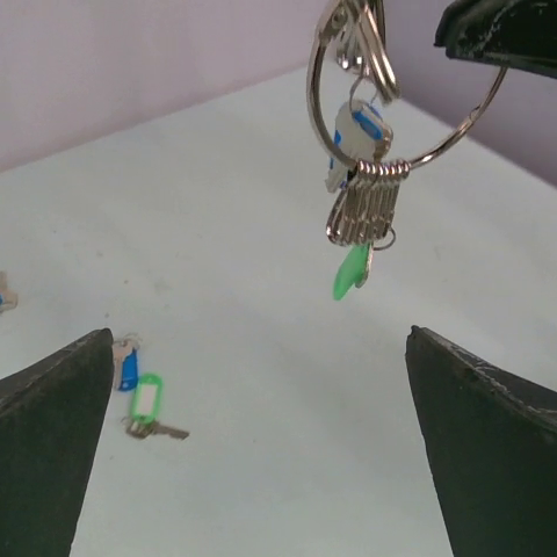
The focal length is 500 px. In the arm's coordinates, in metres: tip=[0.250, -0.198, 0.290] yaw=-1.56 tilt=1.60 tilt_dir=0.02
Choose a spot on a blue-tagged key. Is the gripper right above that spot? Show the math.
Blue-tagged key: pixel (128, 369)
Spot straight below the gripper: below the picture
Error right in the picture ≈ -0.099 m
Error up in the picture ≈ 0.159 m
Picture right, in the arm's axes = (cos(yaw), sin(yaw)) = (cos(-1.56), sin(-1.56)) = (0.011, -1.000)
Picture up, in the arm's axes = (-sin(yaw), cos(yaw)) = (1.000, 0.011)
Move = error right × picture right + error up × picture up = -0.099 × (0.011, -1.000) + 0.159 × (1.000, 0.011) = (0.158, 0.101) m
Goal = tip + move = (0.250, -0.198) + (0.158, 0.101) = (0.408, -0.097) m
Length of the move = √(0.158² + 0.101²) = 0.188 m
Lined up (within 0.02 m)? 0.188 ≥ 0.02, so no
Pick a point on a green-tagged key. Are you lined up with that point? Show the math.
Green-tagged key: pixel (144, 400)
Spot straight below the gripper: below the picture
Error right in the picture ≈ -0.080 m
Error up in the picture ≈ 0.129 m
Picture right, in the arm's axes = (cos(yaw), sin(yaw)) = (cos(-1.56), sin(-1.56)) = (0.011, -1.000)
Picture up, in the arm's axes = (-sin(yaw), cos(yaw)) = (1.000, 0.011)
Move = error right × picture right + error up × picture up = -0.080 × (0.011, -1.000) + 0.129 × (1.000, 0.011) = (0.128, 0.081) m
Goal = tip + move = (0.250, -0.198) + (0.128, 0.081) = (0.378, -0.117) m
Length of the move = √(0.128² + 0.081²) = 0.151 m
Lined up (within 0.02 m)? 0.151 ≥ 0.02, so no
